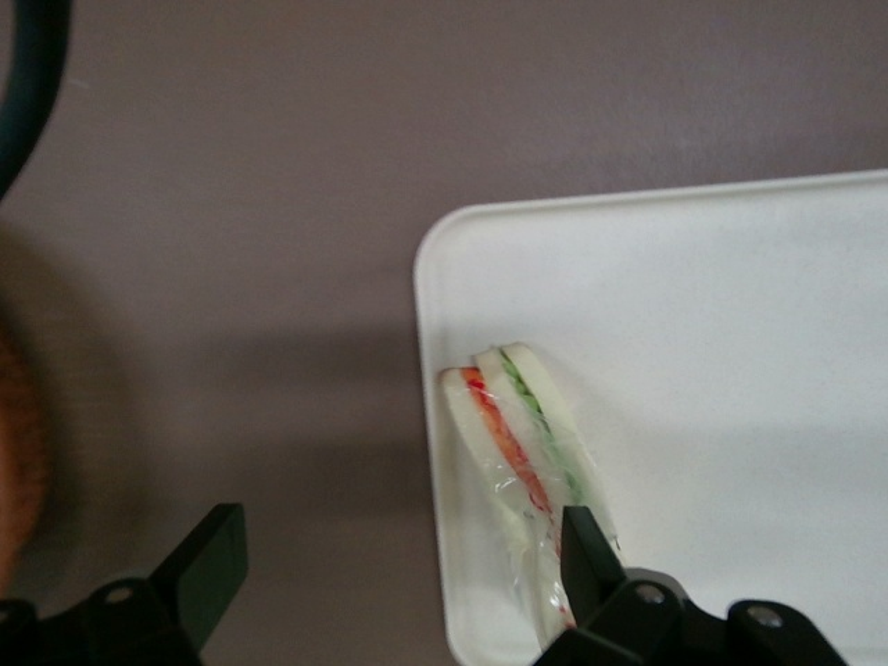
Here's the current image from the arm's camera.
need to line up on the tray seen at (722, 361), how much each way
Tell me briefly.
Move 15.1 cm to the right and 2.4 cm up.
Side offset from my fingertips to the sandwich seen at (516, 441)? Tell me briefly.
It comes to 4.5 cm to the right.
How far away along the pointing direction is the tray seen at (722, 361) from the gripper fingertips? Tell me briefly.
11.1 cm forward.
